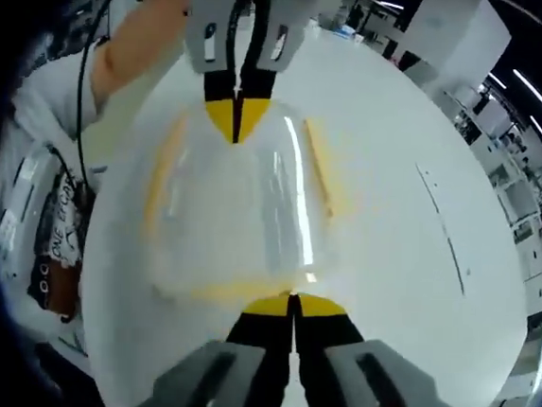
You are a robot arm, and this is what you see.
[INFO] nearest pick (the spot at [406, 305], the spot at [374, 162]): spot at [406, 305]
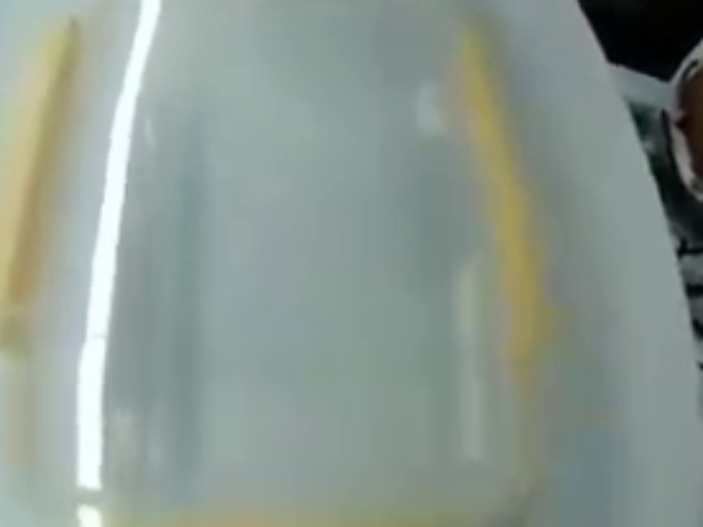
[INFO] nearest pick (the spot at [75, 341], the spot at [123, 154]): spot at [75, 341]
